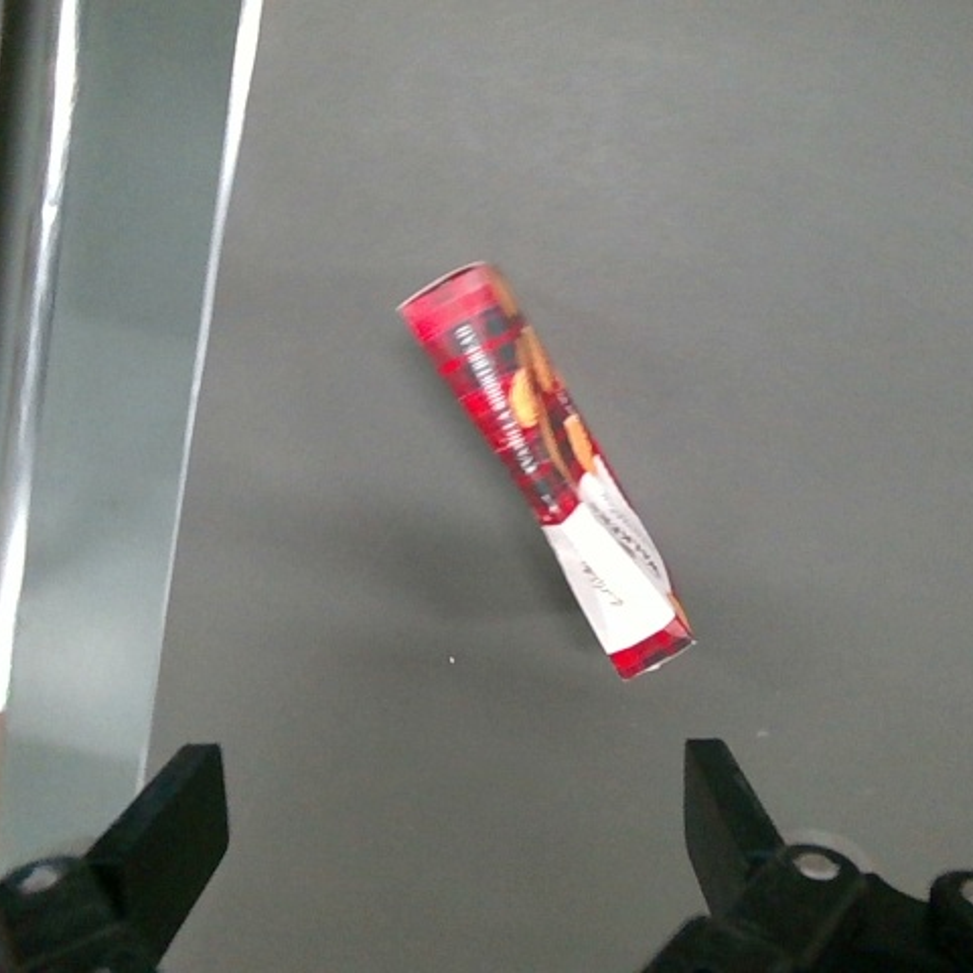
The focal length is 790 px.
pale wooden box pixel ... not visible
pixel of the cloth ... not in this picture
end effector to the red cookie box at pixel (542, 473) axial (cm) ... 20.5
